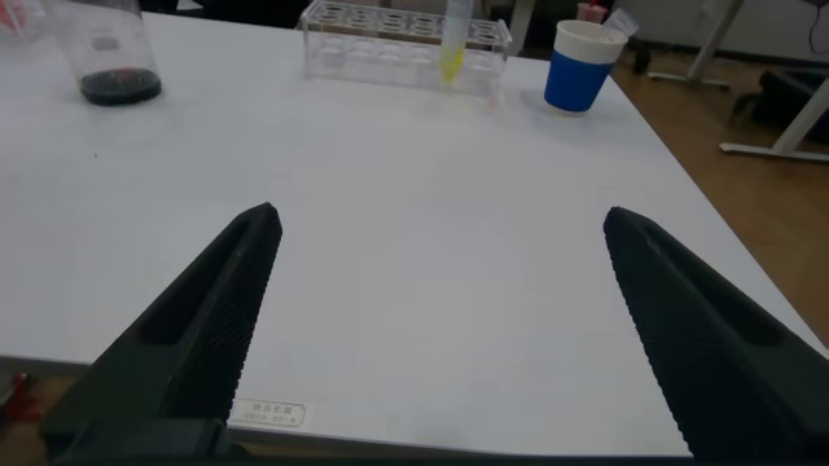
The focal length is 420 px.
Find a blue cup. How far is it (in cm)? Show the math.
Position in the image: (588, 45)
Endpoints: (551, 61), (607, 72)
Span in pixels = √((607 - 551)² + (72 - 61)²) = 57 px
Physical span ≈ 6.2 cm
Distance = focal length · physical span / span in pixels = 420 · 6.2 / 57 = 45.7 cm
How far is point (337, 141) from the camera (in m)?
0.416
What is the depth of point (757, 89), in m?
2.802
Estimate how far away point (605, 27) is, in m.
0.481
